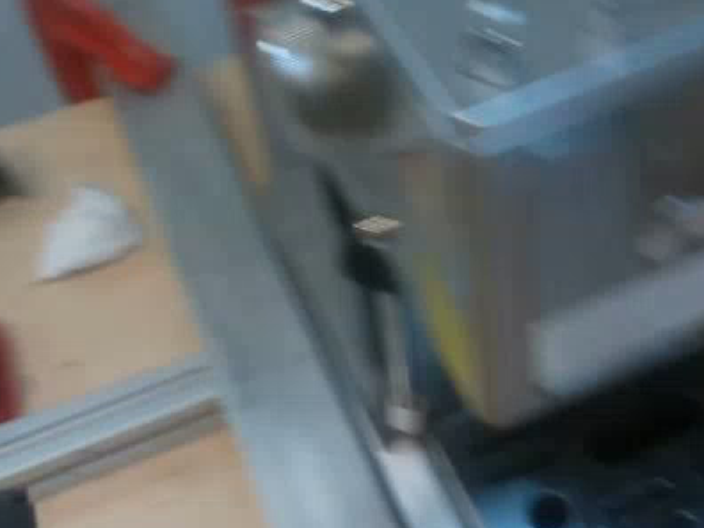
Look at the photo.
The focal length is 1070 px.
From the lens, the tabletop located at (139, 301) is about 0.60m away.
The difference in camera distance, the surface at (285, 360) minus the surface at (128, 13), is -0.18m.
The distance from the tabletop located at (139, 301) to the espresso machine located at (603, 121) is 0.43m.
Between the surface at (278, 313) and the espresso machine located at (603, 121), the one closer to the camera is the espresso machine located at (603, 121).
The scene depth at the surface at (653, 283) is 0.24m.
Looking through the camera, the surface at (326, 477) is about 0.45m away.
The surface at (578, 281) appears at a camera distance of 0.23m.
